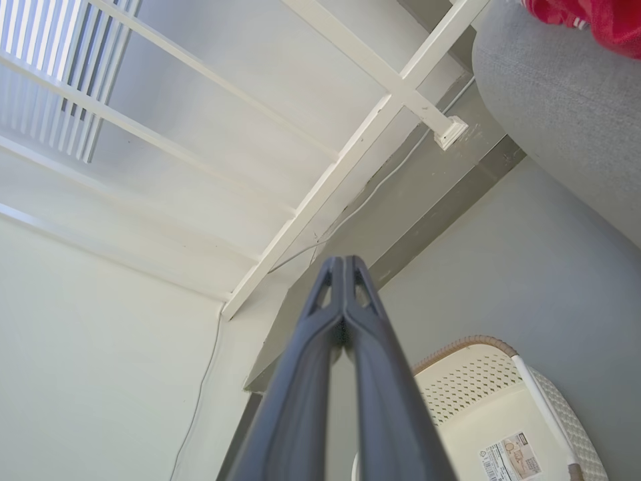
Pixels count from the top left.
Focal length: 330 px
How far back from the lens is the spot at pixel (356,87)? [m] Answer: 0.921 meters
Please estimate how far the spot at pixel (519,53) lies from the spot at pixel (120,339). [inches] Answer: 44.3 inches
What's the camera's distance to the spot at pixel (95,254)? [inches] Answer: 36.8 inches
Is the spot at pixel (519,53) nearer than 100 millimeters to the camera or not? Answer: No
